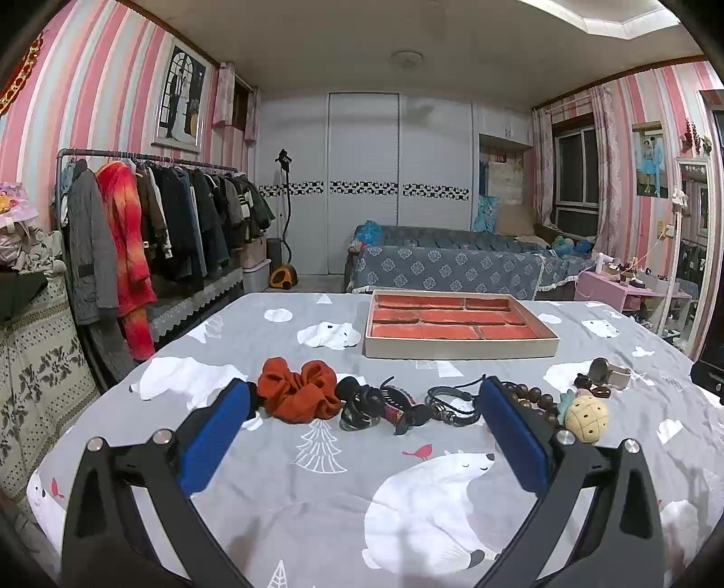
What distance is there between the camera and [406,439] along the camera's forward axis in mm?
254

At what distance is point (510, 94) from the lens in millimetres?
2586

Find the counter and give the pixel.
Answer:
[317,489]

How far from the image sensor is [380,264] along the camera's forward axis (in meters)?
1.646

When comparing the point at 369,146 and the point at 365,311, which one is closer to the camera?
the point at 365,311

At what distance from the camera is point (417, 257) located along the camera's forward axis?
1.637 metres

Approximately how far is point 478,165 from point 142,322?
12.746ft

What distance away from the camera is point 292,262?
144.47 inches

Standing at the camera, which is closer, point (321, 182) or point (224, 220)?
point (224, 220)

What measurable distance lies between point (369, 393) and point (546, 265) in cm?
187.9

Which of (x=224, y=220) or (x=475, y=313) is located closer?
(x=475, y=313)

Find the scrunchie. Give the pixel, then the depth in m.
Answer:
(297, 391), 0.283 m

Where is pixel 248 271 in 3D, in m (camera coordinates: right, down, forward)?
(-1.186, -0.263, 2.725)

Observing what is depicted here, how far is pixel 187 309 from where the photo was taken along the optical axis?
1623mm

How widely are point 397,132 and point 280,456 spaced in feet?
12.282

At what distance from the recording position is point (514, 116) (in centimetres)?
290.6

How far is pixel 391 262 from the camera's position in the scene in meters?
1.644

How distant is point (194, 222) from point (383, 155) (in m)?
2.598

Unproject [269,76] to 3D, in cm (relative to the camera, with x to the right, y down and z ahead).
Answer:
(-115.6, -274.6, 252.2)
